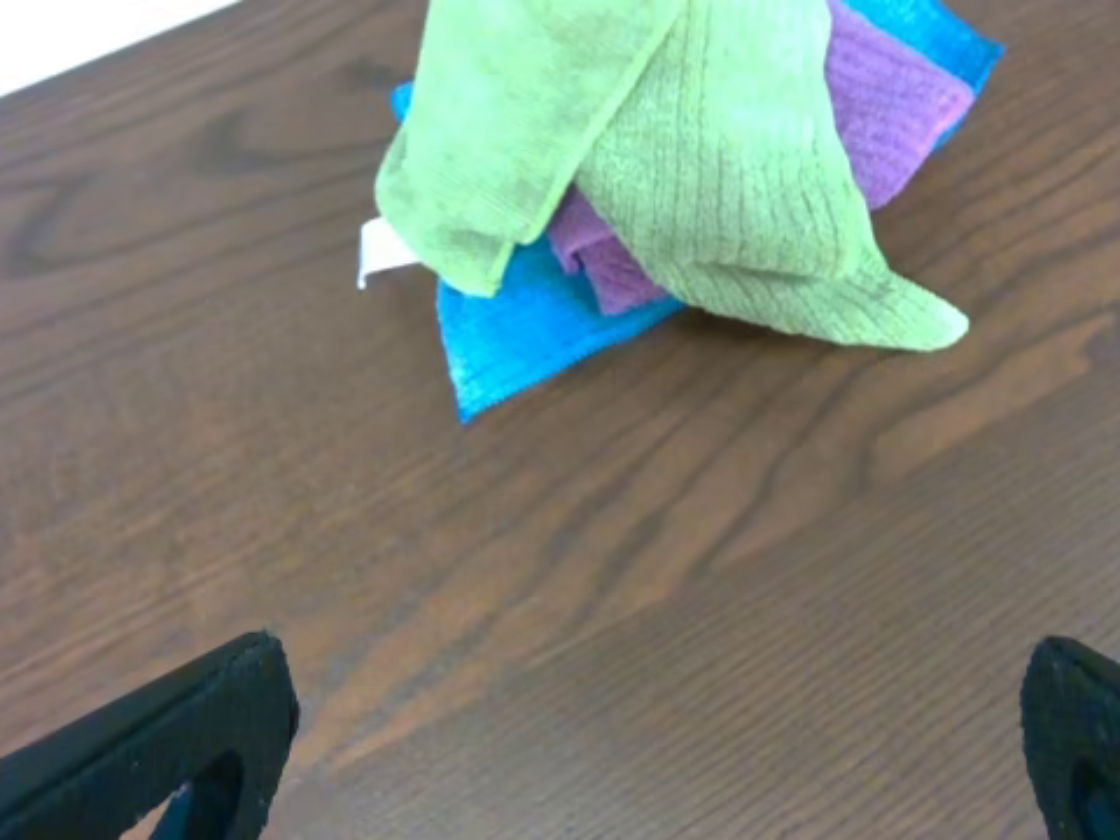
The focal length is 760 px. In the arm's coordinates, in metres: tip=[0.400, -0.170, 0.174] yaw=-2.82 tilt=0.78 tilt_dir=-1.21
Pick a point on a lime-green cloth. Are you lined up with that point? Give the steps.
Lime-green cloth: at (530, 61)
Going straight down, the gripper lands at: (666, 691)
Error right in the image ~ -0.047 m
Error up in the image ~ 0.202 m
Image right, in the arm's axes = (cos(yaw), sin(yaw)) = (cos(-2.82), sin(-2.82)) = (-0.949, -0.316)
Image up, in the arm's axes = (-sin(yaw), cos(yaw)) = (0.316, -0.949)
Move = error right * image right + error up * image up = -0.047 * (-0.949, -0.316) + 0.202 * (0.316, -0.949) = (0.108, -0.177) m
Goal = tip + move = (0.400, -0.170) + (0.108, -0.177) = (0.508, -0.347) m
Length of the move = sqrt(0.108**2 + (-0.177)**2) = 0.207 m
Lined up (within 0.02 m)? 0.207 >= 0.02, so no
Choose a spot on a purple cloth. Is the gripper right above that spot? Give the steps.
Purple cloth: at (899, 96)
Going straight down, the gripper lands at: (666, 691)
Error right in the image ~ 0.093 m
Error up in the image ~ 0.225 m
Image right, in the arm's axes = (cos(yaw), sin(yaw)) = (cos(-2.82), sin(-2.82)) = (-0.949, -0.316)
Image up, in the arm's axes = (-sin(yaw), cos(yaw)) = (0.316, -0.949)
Move = error right * image right + error up * image up = 0.093 * (-0.949, -0.316) + 0.225 * (0.316, -0.949) = (-0.017, -0.243) m
Goal = tip + move = (0.400, -0.170) + (-0.017, -0.243) = (0.383, -0.413) m
Length of the move = sqrt((-0.017)**2 + (-0.243)**2) = 0.244 m
Lined up (within 0.02 m)? 0.244 >= 0.02, so no
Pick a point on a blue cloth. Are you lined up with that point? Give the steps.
Blue cloth: at (521, 334)
Going straight down, the gripper lands at: (666, 691)
Error right in the image ~ -0.056 m
Error up in the image ~ 0.128 m
Image right, in the arm's axes = (cos(yaw), sin(yaw)) = (cos(-2.82), sin(-2.82)) = (-0.949, -0.316)
Image up, in the arm's axes = (-sin(yaw), cos(yaw)) = (0.316, -0.949)
Move = error right * image right + error up * image up = -0.056 * (-0.949, -0.316) + 0.128 * (0.316, -0.949) = (0.094, -0.104) m
Goal = tip + move = (0.400, -0.170) + (0.094, -0.104) = (0.494, -0.274) m
Length of the move = sqrt(0.094**2 + (-0.104)**2) = 0.140 m
Lined up (within 0.02 m)? 0.140 >= 0.02, so no
